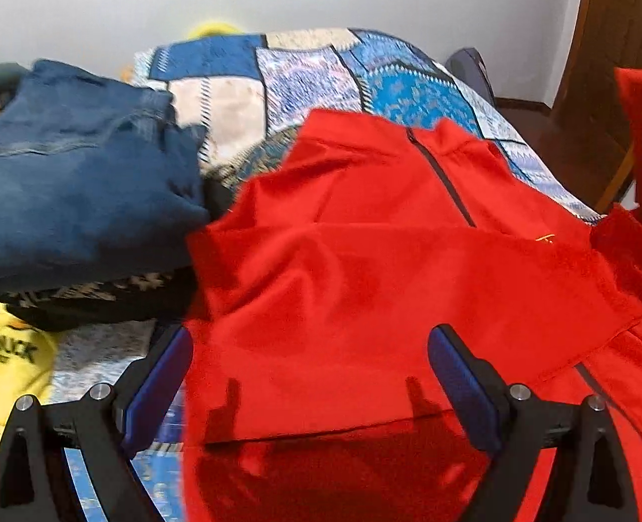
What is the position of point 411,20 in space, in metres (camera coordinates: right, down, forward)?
(0.440, -1.116, 1.066)

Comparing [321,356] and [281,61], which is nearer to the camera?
[321,356]

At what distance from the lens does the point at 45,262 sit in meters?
0.131

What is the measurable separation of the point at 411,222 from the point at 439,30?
1.478 metres

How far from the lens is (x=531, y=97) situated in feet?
4.878

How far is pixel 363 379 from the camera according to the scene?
17.4 centimetres

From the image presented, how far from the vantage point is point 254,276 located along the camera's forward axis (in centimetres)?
22.6

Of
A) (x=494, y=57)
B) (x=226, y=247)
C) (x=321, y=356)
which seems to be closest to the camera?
(x=321, y=356)

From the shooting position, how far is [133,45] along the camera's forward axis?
892 mm

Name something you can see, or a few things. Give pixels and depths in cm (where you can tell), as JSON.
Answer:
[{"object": "bed", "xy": [309, 66], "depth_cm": 51.3}, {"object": "red jacket", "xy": [359, 271], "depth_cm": 23.2}, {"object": "yellow garment", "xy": [9, 351]}]

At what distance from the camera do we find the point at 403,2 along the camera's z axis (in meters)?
0.987

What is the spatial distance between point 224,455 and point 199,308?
0.123 m

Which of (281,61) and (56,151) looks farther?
(281,61)

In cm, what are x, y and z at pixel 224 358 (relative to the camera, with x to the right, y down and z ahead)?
(-6.0, 6.2, 17.9)

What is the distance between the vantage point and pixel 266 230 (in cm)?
24.2

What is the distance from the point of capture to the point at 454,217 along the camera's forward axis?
26.9cm

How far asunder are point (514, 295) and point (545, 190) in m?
0.295

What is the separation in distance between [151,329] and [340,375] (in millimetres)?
207
